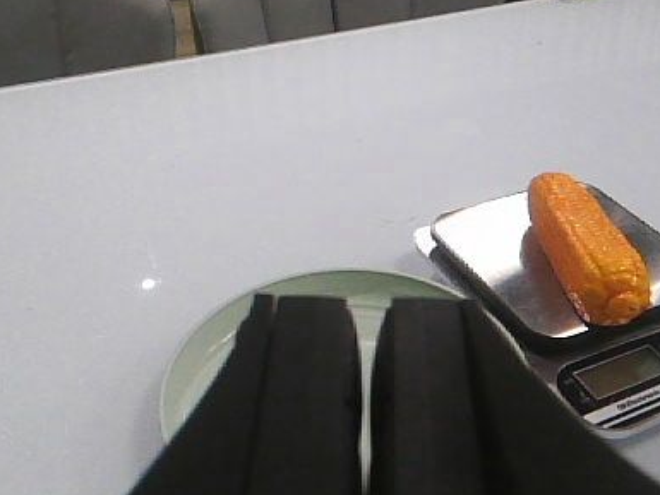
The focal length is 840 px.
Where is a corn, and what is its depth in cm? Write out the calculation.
Pixel: (597, 264)
Edge pixels: (553, 266), (616, 228)
Size in the image = √((616 - 553)² + (266 - 228)²) = 74 px
Physical size ≈ 4.2 cm
Depth = focal length · physical size / size in the image = 840 · 4.2 / 74 = 47.7 cm
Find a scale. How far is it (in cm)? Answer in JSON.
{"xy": [638, 372], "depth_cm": 46.3}
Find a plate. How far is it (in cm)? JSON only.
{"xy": [369, 293], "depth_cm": 53.1}
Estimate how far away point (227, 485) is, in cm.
7.6
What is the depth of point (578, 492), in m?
0.073
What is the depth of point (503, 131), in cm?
76.8
